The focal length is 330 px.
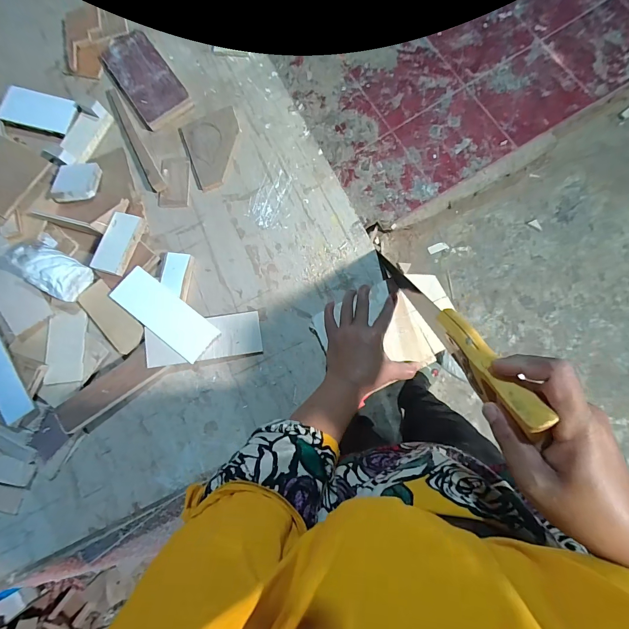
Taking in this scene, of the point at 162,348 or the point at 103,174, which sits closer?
the point at 162,348

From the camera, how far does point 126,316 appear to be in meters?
0.525

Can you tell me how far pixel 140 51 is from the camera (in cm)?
60.8

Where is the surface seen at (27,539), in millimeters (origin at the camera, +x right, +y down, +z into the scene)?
(-432, 338, 504)

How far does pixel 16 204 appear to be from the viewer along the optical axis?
570 millimetres

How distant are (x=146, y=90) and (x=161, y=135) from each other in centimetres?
7.7

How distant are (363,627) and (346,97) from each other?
1.410m

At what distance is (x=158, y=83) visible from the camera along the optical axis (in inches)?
23.35

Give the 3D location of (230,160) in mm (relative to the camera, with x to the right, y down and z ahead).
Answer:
(-144, -263, 572)

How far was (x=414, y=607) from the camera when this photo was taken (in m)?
0.167

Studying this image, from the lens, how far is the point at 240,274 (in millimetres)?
544

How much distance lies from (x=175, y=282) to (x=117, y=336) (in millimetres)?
126

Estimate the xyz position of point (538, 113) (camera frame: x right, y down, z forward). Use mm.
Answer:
(733, -660, 1096)

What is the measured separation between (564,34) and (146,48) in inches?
52.83

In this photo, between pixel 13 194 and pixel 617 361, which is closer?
pixel 13 194

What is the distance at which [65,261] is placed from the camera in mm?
515

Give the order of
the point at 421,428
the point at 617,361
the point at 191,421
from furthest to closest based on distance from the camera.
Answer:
1. the point at 617,361
2. the point at 421,428
3. the point at 191,421

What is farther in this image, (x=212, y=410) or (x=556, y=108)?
(x=556, y=108)

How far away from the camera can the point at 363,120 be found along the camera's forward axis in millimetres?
1192

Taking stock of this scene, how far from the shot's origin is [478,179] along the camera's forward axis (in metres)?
1.113

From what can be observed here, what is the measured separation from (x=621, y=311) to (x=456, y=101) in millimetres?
894

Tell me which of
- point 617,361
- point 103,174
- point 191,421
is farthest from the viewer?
point 617,361

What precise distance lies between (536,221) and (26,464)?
1.486 meters
